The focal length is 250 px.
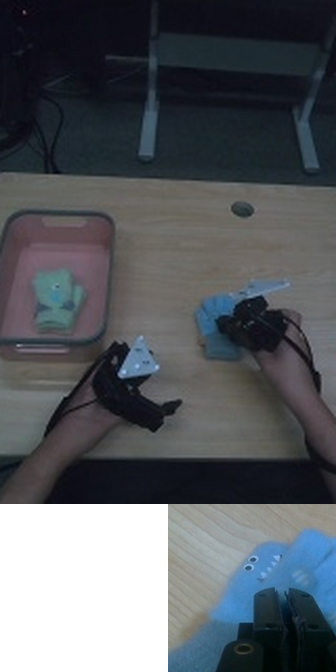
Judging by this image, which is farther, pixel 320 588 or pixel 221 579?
pixel 221 579

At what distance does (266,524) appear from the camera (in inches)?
6.59

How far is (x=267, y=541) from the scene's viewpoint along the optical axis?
0.528 ft

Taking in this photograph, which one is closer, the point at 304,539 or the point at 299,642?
the point at 299,642

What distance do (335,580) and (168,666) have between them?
0.286 feet

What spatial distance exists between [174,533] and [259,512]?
0.059 meters

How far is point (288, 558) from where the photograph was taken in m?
0.131

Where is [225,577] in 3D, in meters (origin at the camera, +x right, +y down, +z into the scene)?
(-0.016, -0.006, 0.151)

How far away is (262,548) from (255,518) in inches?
1.08

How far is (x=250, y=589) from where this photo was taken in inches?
4.82

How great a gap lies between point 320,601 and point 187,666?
0.065 m

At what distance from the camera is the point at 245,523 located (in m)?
0.169

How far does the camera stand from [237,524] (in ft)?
0.553

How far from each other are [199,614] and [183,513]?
76mm

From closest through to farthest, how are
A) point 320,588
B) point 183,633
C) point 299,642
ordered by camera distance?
point 299,642, point 320,588, point 183,633

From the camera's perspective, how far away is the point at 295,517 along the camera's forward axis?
16.9 cm

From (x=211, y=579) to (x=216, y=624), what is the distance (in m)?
0.042

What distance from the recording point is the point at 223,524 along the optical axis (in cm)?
16.9

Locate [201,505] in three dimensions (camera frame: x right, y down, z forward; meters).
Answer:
(-0.035, -0.057, 0.178)

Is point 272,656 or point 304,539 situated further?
point 304,539

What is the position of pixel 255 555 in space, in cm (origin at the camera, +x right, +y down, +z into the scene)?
(0.2, -1.9, 14.9)

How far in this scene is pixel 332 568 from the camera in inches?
4.83

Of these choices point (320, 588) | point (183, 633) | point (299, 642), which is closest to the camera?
point (299, 642)
